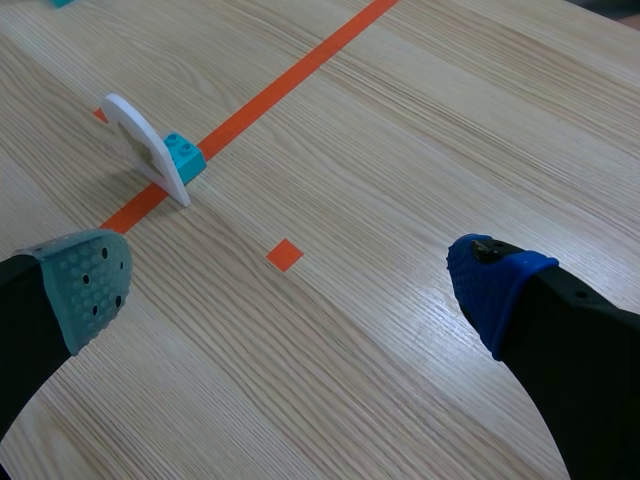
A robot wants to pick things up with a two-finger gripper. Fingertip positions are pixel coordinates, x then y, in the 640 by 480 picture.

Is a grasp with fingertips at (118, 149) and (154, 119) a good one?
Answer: Yes

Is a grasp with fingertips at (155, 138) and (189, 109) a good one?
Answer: No

